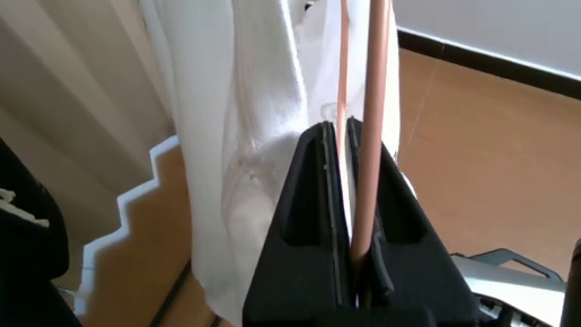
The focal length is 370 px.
How much distance separates the camera from pixel (193, 298) in centimeters?
Answer:
110.3 centimetres.
Is the gap between the camera and pixel (460, 26) smaller than 80 centimetres?
Answer:
No.
Which sits closer to the camera, pixel (464, 46) or pixel (577, 0), in this frame?
Answer:
Pixel (577, 0).
What distance is there between pixel (507, 170) and pixel (460, 26) in centimeters?
Answer:
55.2 centimetres.
Quick check: how far is pixel (464, 46) from pixel (483, 171) in centimeters?
Answer:
49.6 centimetres.
Estimate depth: pixel (483, 171). I need it in centimeters.
Answer:
121.0 centimetres.
How far does the camera sit from pixel (573, 160) in centimeters?
Answer:
118.6 centimetres.
